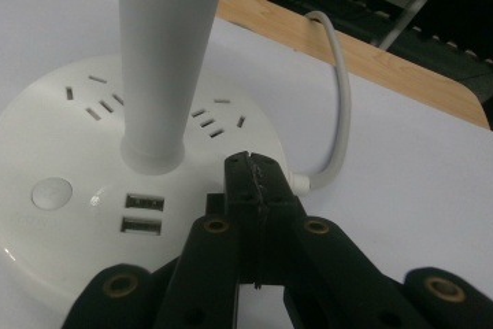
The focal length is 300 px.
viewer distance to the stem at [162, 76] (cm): 8
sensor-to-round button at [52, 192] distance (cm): 10
